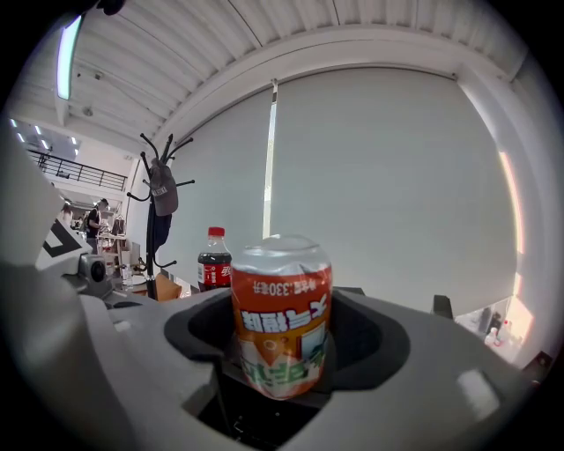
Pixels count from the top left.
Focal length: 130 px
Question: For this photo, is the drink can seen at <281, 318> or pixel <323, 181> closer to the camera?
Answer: The drink can seen at <281, 318>

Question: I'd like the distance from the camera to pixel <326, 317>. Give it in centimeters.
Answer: 6.3cm

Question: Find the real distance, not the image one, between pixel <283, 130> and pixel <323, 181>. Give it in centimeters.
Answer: 47.9cm

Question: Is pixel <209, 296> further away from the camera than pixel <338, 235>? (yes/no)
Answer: No

